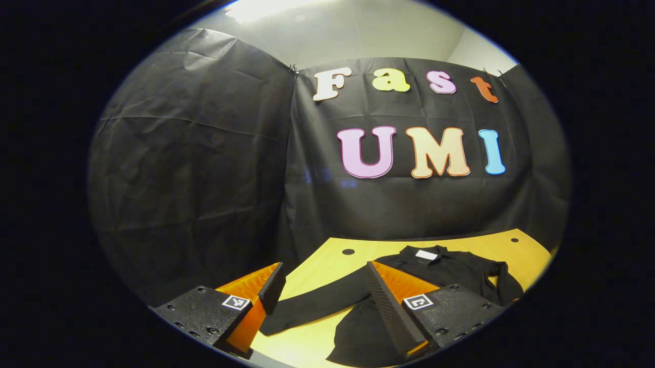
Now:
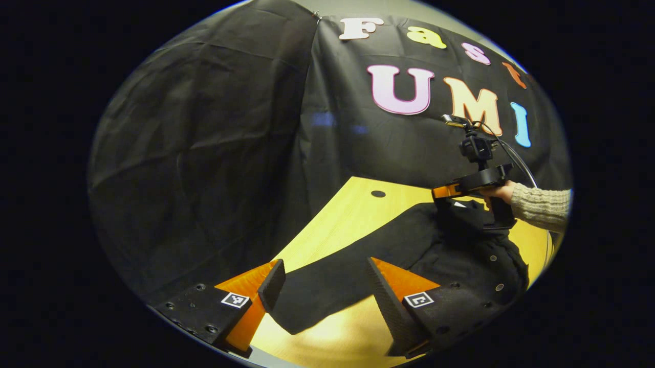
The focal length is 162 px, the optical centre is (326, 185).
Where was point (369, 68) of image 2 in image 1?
[339, 134]
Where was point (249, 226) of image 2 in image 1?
hidden
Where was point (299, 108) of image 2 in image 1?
[282, 179]
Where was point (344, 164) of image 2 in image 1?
[325, 226]
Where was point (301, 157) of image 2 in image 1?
[288, 221]
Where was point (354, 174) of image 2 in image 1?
[333, 234]
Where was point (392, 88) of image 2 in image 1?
[359, 153]
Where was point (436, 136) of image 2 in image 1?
[402, 192]
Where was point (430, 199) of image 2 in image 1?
[395, 251]
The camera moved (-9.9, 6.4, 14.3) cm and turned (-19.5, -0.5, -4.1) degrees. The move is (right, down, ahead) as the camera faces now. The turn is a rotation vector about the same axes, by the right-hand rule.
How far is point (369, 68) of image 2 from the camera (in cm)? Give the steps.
In image 1: (339, 134)
Lens distortion: too large to triangulate
Estimated depth: about 56.8 cm
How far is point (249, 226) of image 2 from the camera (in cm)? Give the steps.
In image 1: hidden, so can't triangulate
Estimated depth: about 51.1 cm
